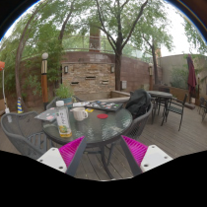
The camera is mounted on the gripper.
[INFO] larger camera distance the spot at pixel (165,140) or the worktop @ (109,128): the spot at pixel (165,140)
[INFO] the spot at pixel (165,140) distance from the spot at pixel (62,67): 4.18 m
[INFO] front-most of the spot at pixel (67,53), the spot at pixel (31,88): the spot at pixel (31,88)
